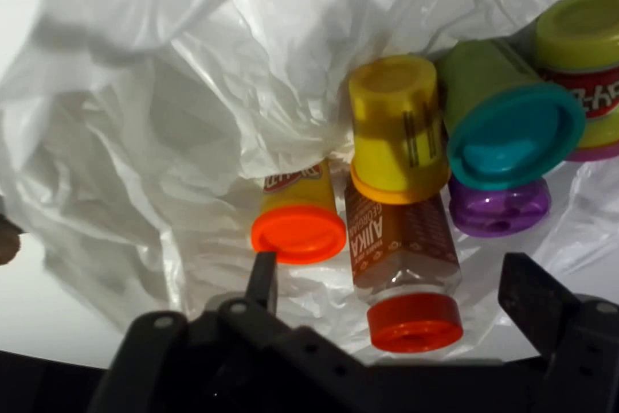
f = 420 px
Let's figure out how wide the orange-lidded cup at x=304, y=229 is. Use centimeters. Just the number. 4
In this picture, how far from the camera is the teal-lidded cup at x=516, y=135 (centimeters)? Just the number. 16
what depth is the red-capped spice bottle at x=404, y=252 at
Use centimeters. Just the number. 20
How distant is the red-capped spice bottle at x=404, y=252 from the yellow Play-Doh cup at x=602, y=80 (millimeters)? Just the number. 105
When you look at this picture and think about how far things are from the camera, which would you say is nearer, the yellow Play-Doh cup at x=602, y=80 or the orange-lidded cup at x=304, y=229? yellow Play-Doh cup
